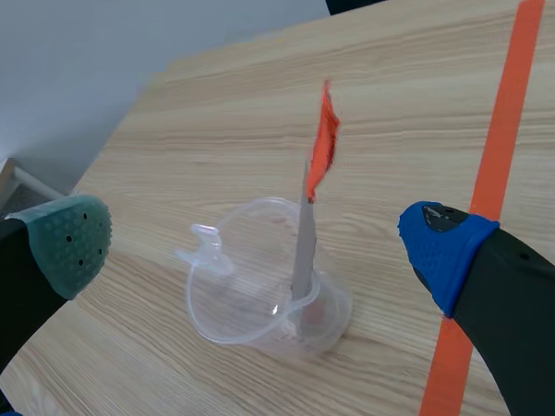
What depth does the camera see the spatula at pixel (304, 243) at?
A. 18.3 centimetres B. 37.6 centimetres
A.
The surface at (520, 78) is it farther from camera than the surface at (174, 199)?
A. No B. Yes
A.
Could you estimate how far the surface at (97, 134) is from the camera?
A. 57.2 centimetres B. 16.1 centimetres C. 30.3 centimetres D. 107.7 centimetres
D.
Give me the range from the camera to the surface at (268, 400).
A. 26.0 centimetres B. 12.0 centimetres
A.
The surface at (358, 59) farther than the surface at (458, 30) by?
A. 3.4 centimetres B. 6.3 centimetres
B.
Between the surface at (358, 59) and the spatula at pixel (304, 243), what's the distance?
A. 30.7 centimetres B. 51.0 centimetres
A.
